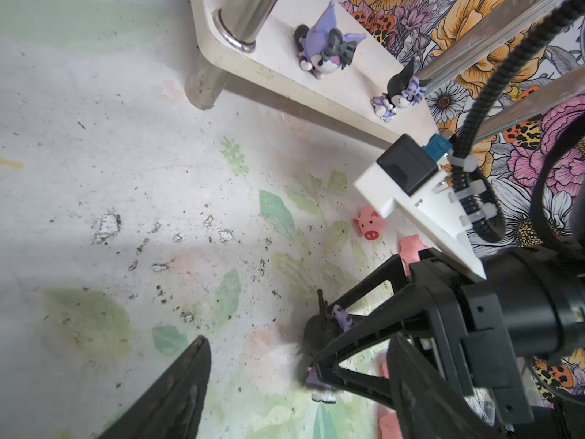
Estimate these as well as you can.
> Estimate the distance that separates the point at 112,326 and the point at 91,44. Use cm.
about 17.1 cm
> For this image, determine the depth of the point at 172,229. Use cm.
about 16.3 cm
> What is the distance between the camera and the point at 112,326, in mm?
about 130 mm
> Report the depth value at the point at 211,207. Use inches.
about 7.3 in
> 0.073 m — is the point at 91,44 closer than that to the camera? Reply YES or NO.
NO
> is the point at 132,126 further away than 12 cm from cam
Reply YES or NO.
YES
